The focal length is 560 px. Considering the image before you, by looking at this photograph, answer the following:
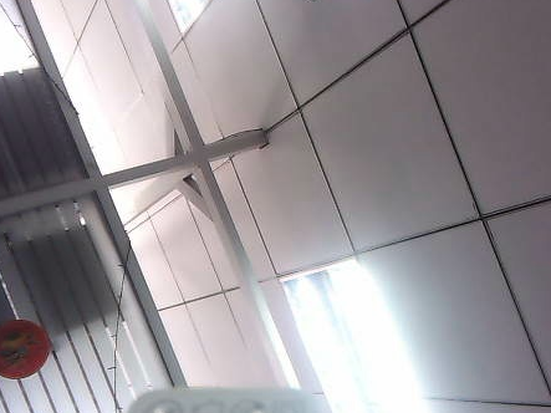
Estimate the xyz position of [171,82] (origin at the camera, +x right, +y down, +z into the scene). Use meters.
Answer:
(-0.415, -0.491, 2.293)

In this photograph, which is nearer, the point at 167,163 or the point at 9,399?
the point at 9,399

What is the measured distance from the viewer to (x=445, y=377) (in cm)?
195.5

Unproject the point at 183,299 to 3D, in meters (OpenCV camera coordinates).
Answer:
(-0.568, 0.572, 3.456)

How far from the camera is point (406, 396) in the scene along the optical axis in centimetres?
216.2

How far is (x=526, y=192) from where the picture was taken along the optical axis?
1503mm

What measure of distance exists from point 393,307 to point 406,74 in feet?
2.78

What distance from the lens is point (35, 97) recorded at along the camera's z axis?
2.03 meters

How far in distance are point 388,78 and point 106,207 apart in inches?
42.03

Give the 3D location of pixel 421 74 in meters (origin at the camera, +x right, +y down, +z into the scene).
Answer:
(0.425, -0.385, 1.674)

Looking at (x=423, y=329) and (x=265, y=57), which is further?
(x=265, y=57)

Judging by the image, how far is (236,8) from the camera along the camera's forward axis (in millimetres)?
2307

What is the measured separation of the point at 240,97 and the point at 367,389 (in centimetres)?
136.6

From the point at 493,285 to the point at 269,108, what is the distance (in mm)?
1131

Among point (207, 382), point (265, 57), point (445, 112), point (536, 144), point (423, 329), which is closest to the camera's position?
point (536, 144)

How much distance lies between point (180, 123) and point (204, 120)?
484 mm

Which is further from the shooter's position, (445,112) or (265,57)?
(265,57)

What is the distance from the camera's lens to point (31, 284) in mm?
1850

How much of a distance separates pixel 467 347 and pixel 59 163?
1528mm

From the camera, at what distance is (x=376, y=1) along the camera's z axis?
1.73 meters

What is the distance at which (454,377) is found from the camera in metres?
1.92

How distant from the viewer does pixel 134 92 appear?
3.12m

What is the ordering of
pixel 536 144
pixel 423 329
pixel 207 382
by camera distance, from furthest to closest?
pixel 207 382, pixel 423 329, pixel 536 144
